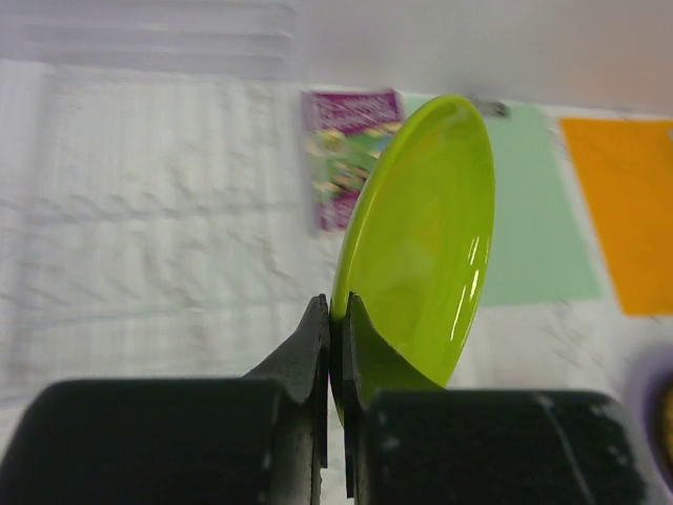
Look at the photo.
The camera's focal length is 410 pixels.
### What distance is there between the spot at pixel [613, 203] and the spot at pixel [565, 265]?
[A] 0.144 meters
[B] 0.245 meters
[A] 0.144 meters

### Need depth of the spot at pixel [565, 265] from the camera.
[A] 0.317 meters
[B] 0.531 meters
[B] 0.531 meters

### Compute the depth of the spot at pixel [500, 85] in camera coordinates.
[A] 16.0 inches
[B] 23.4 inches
[B] 23.4 inches

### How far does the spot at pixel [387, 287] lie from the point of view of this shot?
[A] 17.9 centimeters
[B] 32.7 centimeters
[A] 17.9 centimeters

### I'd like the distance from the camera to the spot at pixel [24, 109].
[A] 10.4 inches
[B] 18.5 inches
[B] 18.5 inches

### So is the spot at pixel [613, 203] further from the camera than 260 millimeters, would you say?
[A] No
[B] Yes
[B] Yes

